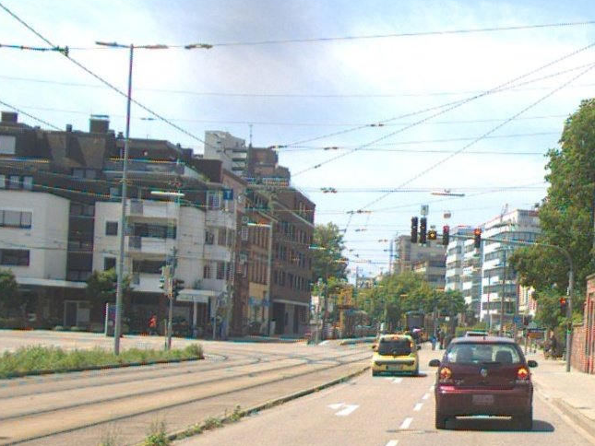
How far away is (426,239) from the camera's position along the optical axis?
65.4 metres

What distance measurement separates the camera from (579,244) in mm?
75119

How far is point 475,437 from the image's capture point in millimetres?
21551

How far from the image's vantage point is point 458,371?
925 inches

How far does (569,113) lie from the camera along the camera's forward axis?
78.6 metres

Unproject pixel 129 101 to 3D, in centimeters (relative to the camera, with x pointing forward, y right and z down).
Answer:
(5184, -552, -384)

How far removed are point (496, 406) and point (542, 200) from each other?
5670cm

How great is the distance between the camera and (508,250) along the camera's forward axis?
79063mm

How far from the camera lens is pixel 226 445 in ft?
65.1

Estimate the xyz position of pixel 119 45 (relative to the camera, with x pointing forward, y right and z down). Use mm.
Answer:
(51951, -5828, -5609)

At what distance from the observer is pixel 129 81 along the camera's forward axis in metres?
51.8

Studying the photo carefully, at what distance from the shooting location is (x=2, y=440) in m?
19.3

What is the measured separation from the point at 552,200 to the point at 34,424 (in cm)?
5896

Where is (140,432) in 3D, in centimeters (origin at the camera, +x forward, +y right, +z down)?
(2106, -215, 278)
